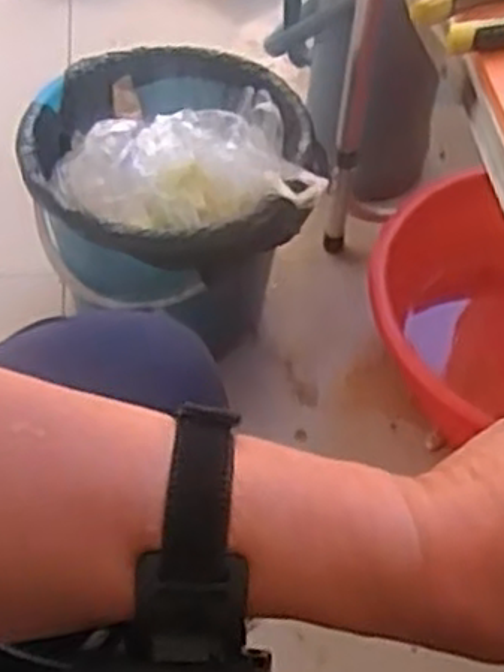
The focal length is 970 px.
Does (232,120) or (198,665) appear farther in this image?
(232,120)

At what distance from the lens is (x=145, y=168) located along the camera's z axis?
91.7cm

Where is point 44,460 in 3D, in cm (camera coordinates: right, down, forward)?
(-6.6, 3.9, 30.6)

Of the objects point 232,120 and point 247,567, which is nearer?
point 247,567

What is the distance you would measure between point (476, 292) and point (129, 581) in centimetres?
92.1

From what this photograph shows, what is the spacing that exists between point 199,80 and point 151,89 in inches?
2.20

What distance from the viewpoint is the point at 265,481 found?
1.068ft

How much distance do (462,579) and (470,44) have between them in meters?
0.32

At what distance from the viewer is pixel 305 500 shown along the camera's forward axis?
0.33m

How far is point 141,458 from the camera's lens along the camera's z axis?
32.0 centimetres

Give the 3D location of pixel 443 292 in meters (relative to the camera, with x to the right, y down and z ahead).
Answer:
(0.224, -0.053, 1.177)

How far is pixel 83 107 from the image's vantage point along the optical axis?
991 mm

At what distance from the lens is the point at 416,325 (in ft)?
3.95

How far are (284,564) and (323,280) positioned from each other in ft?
2.87

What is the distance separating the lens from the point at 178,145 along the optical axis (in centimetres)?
93.0

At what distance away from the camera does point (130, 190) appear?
89.4 cm

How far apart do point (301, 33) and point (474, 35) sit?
57.6 cm

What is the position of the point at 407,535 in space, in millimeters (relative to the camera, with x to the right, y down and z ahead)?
(50, 64, 325)

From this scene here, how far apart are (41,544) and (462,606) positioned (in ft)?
0.45

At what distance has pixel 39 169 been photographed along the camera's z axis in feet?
2.97
